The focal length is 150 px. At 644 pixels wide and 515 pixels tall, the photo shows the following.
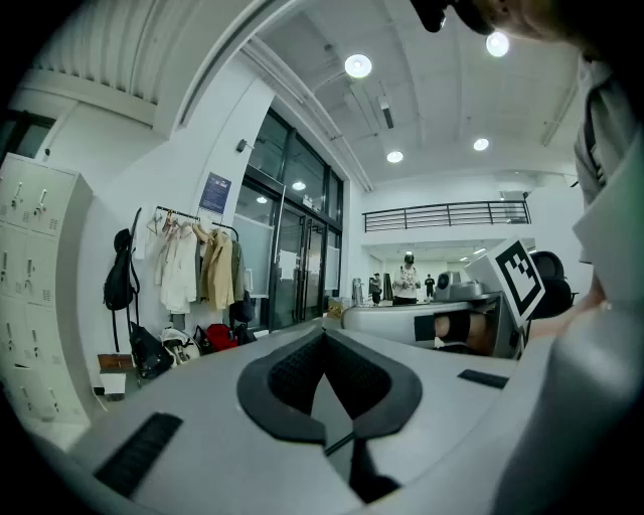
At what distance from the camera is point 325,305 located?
157.85 inches

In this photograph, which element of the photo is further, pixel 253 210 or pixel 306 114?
pixel 306 114

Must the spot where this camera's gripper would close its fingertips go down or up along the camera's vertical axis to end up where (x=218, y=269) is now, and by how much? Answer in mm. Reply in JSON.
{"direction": "down", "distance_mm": 77}

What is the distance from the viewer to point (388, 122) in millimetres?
2748

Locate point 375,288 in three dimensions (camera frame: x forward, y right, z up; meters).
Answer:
(6.527, 2.441, -1.530)

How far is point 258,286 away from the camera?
2.405m

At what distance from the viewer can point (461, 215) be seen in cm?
396.4

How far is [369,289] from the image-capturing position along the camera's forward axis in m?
6.536

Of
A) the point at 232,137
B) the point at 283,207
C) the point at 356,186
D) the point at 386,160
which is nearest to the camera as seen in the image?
the point at 232,137

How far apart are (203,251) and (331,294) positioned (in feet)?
12.049

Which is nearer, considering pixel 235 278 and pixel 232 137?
pixel 235 278

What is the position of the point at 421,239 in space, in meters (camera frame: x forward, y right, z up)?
(4.572, 3.349, 0.483)

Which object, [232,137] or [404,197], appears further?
[404,197]

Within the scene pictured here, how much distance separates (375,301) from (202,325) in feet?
20.758

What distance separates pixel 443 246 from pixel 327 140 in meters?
5.317

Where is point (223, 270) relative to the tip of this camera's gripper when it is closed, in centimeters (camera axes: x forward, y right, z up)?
(108.4, -86.1, -8.6)

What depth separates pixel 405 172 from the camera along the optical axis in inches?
194.80

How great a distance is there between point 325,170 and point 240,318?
451.7 centimetres

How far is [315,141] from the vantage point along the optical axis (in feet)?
11.306

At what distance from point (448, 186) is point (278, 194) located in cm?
578.5

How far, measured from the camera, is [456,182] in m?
4.130

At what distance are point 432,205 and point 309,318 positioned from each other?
17.697ft

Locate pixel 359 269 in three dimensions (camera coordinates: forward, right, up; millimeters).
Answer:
(5476, 1405, -547)

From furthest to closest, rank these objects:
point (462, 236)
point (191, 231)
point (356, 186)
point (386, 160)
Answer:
point (356, 186) > point (386, 160) > point (462, 236) > point (191, 231)

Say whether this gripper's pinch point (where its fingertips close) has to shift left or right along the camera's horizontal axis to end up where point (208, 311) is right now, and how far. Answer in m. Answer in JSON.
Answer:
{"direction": "left", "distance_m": 1.282}

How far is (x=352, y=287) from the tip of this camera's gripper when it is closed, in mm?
5026

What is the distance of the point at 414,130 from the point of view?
318.8cm
